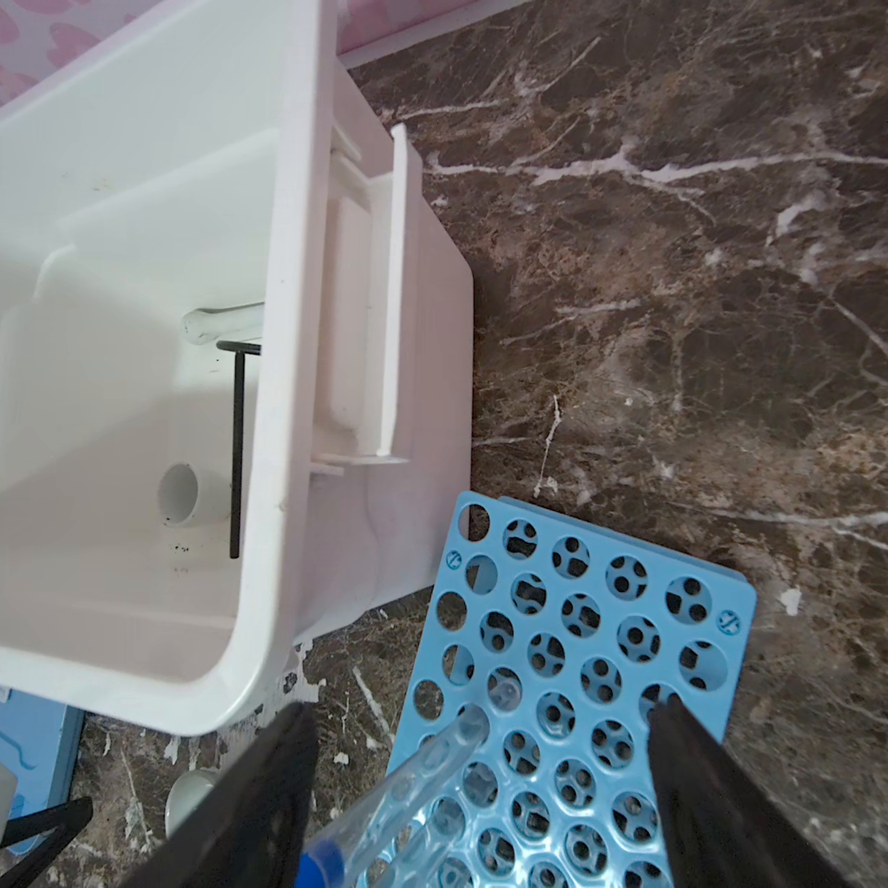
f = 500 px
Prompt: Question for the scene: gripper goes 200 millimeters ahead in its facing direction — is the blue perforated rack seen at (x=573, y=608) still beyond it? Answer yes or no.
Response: no

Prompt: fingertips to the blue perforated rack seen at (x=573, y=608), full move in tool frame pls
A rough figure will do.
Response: right: 42 millimeters; down: 64 millimeters; forward: 96 millimeters

